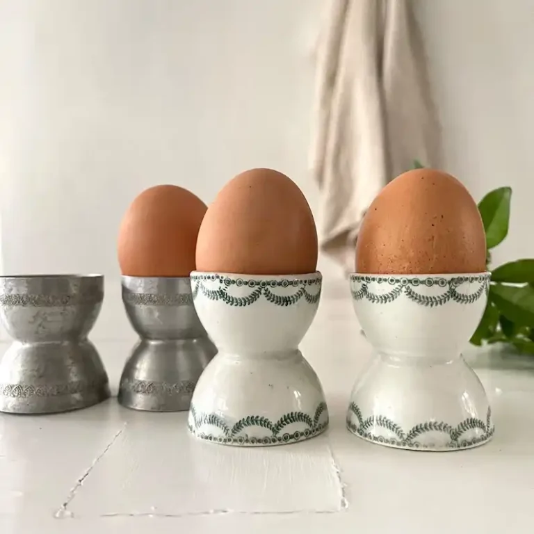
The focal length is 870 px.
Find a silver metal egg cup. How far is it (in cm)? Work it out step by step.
Pixel: (163, 344)
Edges: (163, 277), (163, 411)
Size in pixels = 411 - 277 = 134 px
Real size ≈ 5.5 cm
Depth = focal length × real size / size in pixels = 870 × 5.5 / 134 = 35.7 cm
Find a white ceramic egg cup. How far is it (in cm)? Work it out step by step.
Pixel: (420, 361)
Edges: (416, 277), (424, 449)
Size in pixels = √((424 - 416)² + (449 - 277)²) = 172 px
Real size ≈ 6.2 cm
Depth = focal length × real size / size in pixels = 870 × 6.2 / 172 = 31.4 cm
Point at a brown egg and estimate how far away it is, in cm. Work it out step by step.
Pixel: (421, 227)
Edges: (359, 236), (481, 220)
Size in pixels = √((481 - 359)² + (236 - 220)²) = 123 px
Real size ≈ 4.4 cm
Depth = focal length × real size / size in pixels = 870 × 4.4 / 123 = 31.1 cm
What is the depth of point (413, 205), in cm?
30.9
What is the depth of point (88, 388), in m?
0.37
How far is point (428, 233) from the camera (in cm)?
30.6
